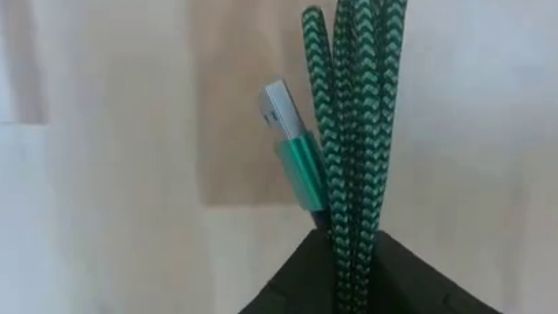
> Is it the case that point column 392, row 2 is closer to the camera than point column 176, row 51?
Options: Yes | No
Yes
> Estimate the distance between the camera and point column 414, row 174.
Options: 75 millimeters | 124 millimeters
124 millimeters
> How far would I have to move to get from point column 392, row 2 to point column 414, row 174 in a straight line?
Options: 210 millimeters | 102 millimeters | 49 millimeters | 24 millimeters
49 millimeters
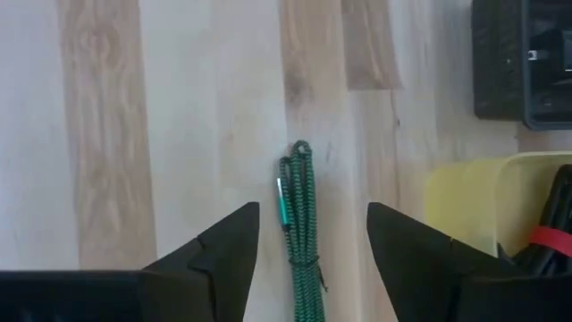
> Estimate the distance between the camera and point column 199, row 77.
Options: 91 millimeters | 187 millimeters
187 millimeters
> How far would I have to move to get from point column 329, row 66 to point column 559, row 266 in a straight line?
Options: 147 millimeters | 206 millimeters
206 millimeters
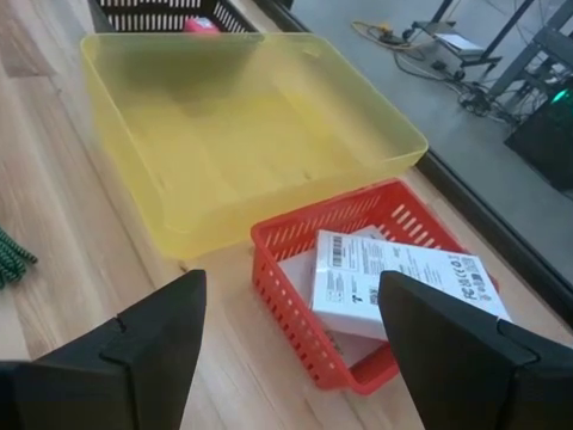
> Estimate the distance between the camera and point column 419, row 143.
Options: 362 millimeters | 1049 millimeters | 212 millimeters | 616 millimeters
362 millimeters
> How far would I have to move to get from point column 211, row 327 to point column 473, row 166 in a straight line?
Options: 4518 millimeters | 642 millimeters | 1230 millimeters | 2358 millimeters
2358 millimeters
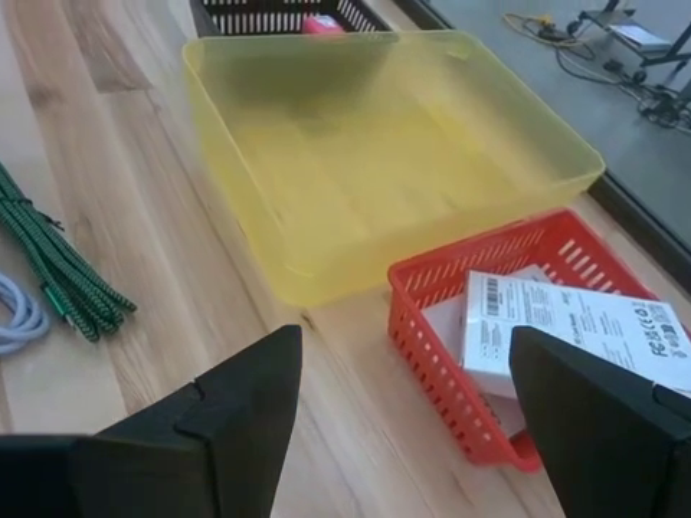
> Estimate the distance between the camera and point column 176, row 407.
Options: 125 millimeters | 67 millimeters
67 millimeters
> How far would I have to move to get from the yellow tray at column 377, row 158 to the red basket at column 457, row 382 in a straight line?
Options: 106 millimeters | 217 millimeters
217 millimeters
